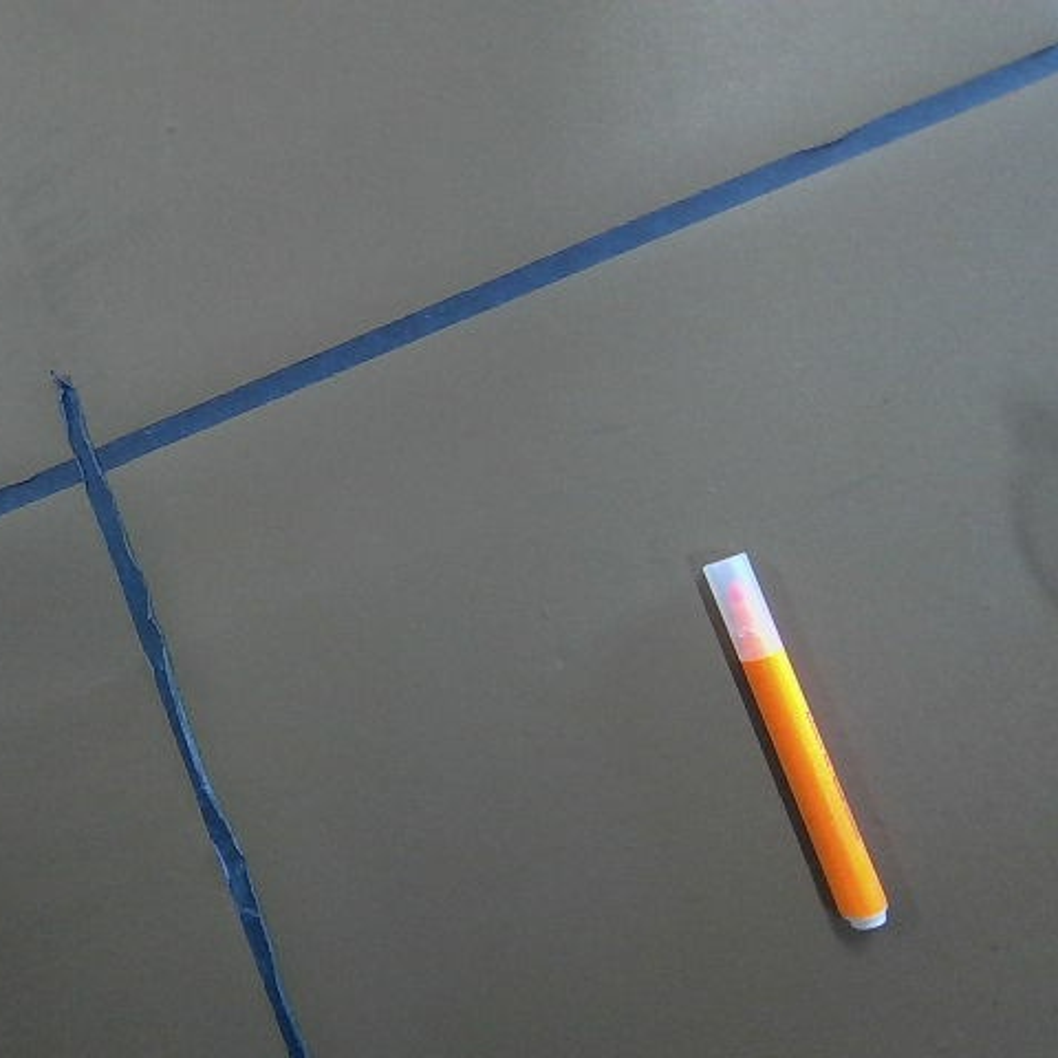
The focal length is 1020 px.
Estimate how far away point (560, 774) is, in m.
0.371
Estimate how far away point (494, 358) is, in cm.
38.2
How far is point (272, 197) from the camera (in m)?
0.397
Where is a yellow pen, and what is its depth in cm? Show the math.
Pixel: (834, 832)
Opposite edges: (723, 560), (872, 928)
Apparent size = sqrt((872 - 723)**2 + (928 - 560)**2) = 397 px
True size ~ 13.3 cm
Distance from the camera = focal length * true size / apparent size = 1020 * 13.3 / 397 = 34.2 cm
